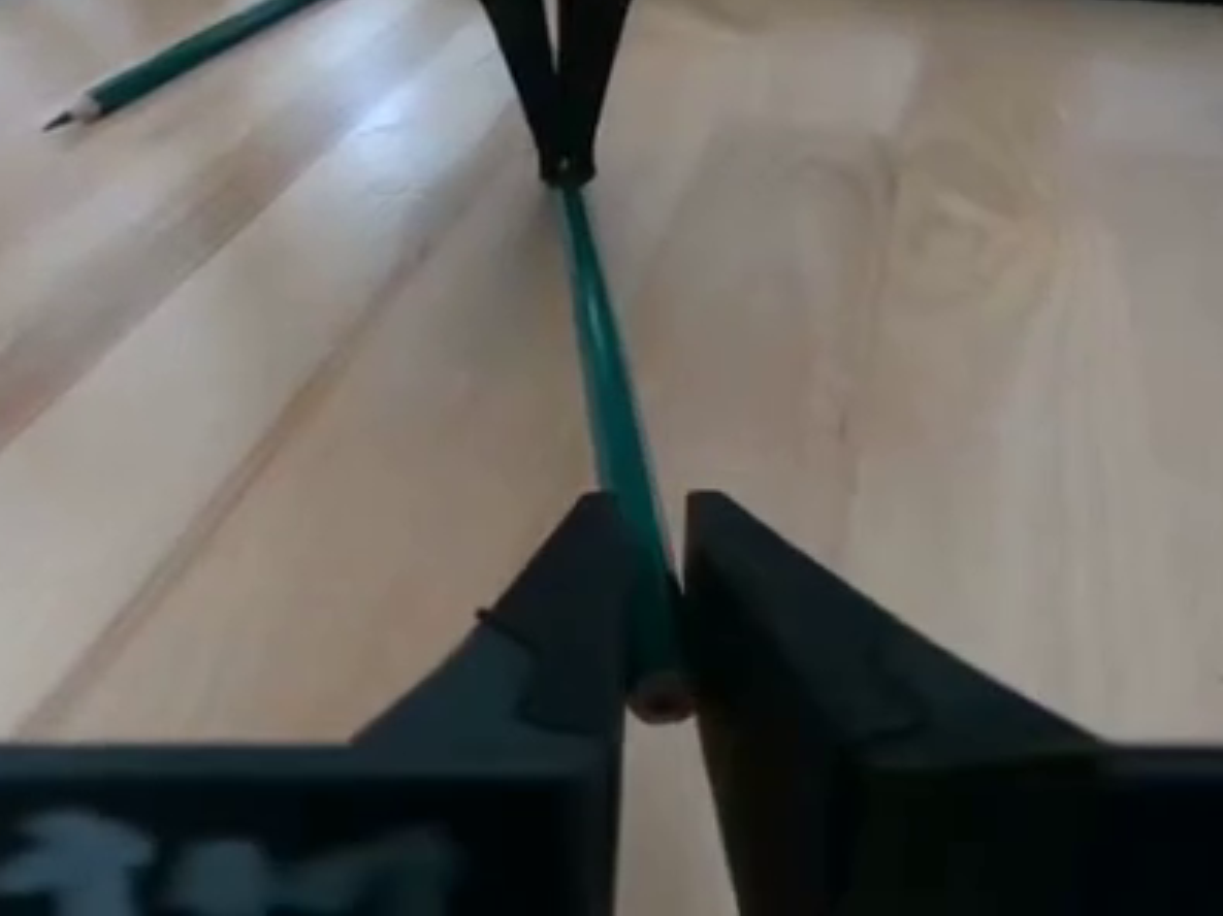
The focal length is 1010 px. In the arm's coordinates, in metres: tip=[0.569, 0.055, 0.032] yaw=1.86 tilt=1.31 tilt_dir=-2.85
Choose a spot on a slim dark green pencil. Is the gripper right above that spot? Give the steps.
Slim dark green pencil: pixel (657, 682)
Spot straight below the gripper: (645, 721)
Offset right in the picture ≈ -0.001 m
Offset up in the picture ≈ -0.021 m (measured parallel to the ground, though from here the point appears above the landing spot)
Picture right, in the arm's axes = (cos(yaw), sin(yaw)) = (cos(1.86), sin(1.86)) = (-0.285, 0.958)
Picture up, in the arm's axes = (-sin(yaw), cos(yaw)) = (-0.958, -0.285)
Move = offset right × picture right + offset up × picture up = -0.001 × (-0.285, 0.958) + (-0.021) × (-0.958, -0.285) = (0.020, 0.005) m
Goal = tip + move = (0.569, 0.055) + (0.020, 0.005) = (0.589, 0.060) m
Length of the move = √(0.020² + 0.005²) = 0.021 m
Lined up (within 0.02 m)? 0.021 ≥ 0.02, so no
